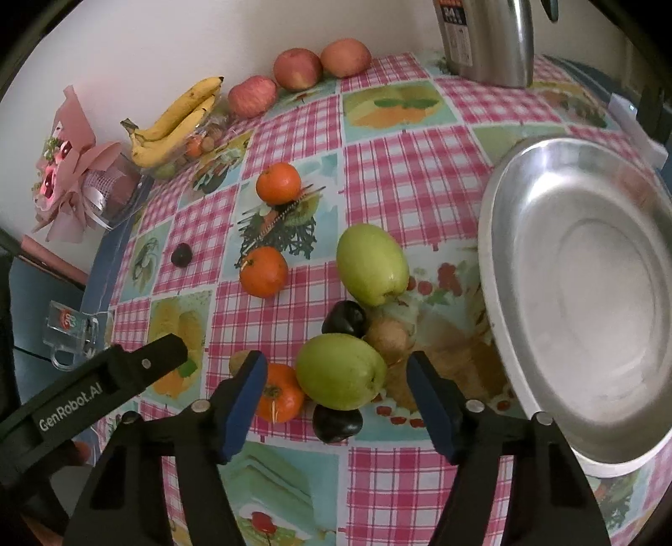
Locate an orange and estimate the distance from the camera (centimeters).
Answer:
[279, 392], 13.1 centimeters

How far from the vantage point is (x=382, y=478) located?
0.392ft

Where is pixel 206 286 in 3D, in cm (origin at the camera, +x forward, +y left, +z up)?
(22.5, 12.3, 0.3)

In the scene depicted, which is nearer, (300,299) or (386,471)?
(386,471)

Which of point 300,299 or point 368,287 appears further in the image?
point 300,299

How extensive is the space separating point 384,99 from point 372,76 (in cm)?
9.0

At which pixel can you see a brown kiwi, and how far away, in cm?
(388,336), 13.2 cm

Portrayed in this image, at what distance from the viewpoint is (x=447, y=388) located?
79 mm

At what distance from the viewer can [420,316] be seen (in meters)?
0.149

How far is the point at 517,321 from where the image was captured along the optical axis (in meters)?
0.117

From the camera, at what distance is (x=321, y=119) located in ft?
0.830

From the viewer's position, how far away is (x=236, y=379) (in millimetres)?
86

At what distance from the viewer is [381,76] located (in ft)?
0.855

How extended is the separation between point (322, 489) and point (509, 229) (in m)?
0.201

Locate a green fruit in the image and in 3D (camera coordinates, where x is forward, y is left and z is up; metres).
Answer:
[341, 371], at (0.111, -0.003, -0.037)

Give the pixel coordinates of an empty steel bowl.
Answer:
(588, 294)

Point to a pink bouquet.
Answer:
[71, 167]

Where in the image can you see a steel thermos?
(487, 38)

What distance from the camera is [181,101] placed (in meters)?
0.285

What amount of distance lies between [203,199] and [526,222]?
0.342m

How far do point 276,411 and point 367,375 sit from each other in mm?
58

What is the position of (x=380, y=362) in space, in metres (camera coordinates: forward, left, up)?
(0.115, -0.021, -0.034)
